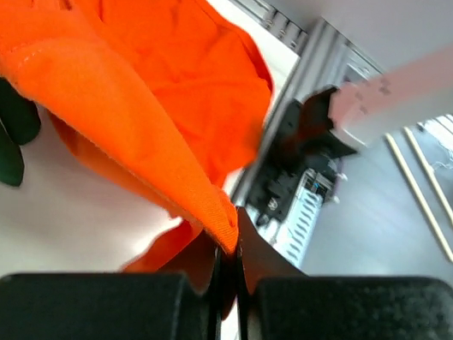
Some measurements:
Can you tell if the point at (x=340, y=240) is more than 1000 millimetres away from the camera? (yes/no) no
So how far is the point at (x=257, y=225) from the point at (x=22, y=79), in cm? My estimate is 39.9 centimetres.
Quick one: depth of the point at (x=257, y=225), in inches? Roughly 18.4 inches from the viewpoint.
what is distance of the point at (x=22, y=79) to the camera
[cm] 9.6 centimetres.
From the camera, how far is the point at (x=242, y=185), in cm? 47.7 centimetres, roughly.
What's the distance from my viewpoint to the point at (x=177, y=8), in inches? About 20.0 inches.
